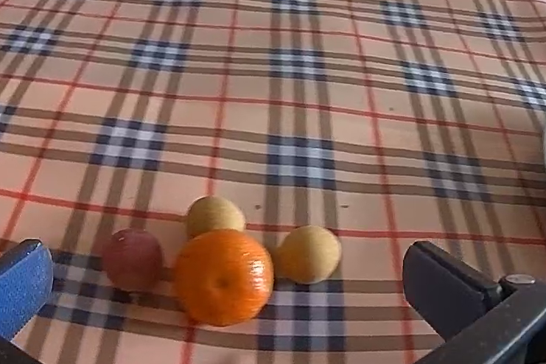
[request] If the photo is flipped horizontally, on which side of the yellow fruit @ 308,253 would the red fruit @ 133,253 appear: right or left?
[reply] right
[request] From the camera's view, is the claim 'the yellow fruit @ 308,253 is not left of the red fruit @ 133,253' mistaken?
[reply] no
